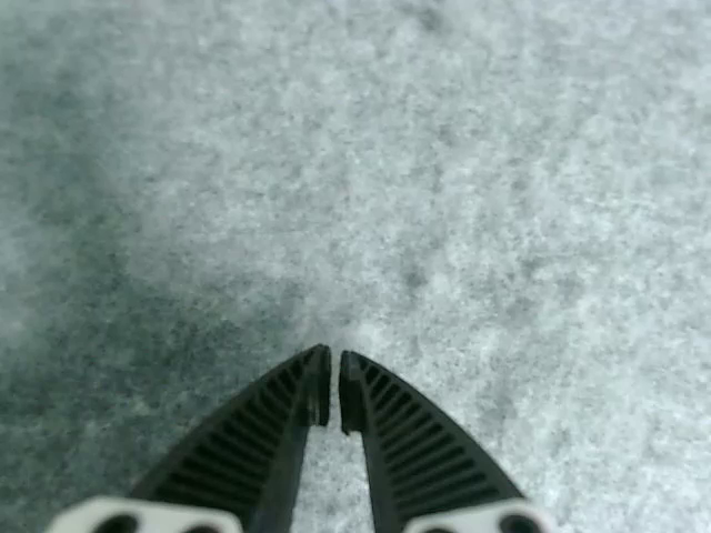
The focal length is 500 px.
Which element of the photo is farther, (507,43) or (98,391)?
(507,43)

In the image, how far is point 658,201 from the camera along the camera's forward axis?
0.479 ft

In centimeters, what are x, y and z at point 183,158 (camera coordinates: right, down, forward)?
(-5.2, -3.0, 14.0)

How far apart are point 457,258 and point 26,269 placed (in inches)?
4.55

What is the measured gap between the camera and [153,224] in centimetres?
13.7

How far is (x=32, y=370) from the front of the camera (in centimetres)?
12.9

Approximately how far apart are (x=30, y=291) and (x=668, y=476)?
0.580 feet

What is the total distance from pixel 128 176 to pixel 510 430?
12.5cm

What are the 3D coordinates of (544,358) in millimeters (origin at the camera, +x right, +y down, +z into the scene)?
(48, 25, 138)

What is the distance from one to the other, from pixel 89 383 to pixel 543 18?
0.540 ft

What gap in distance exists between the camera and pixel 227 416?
9.6 centimetres

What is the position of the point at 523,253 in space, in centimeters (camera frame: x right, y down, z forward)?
(4.4, -0.4, 14.2)

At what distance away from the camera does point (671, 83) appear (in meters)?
0.152

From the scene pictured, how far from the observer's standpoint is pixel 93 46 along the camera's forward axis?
5.60 inches

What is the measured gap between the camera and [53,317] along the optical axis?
131 millimetres

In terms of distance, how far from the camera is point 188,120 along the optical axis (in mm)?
141

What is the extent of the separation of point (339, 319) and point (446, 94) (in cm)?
7.2

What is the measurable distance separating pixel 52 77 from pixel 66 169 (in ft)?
0.089

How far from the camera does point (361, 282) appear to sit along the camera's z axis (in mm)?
138
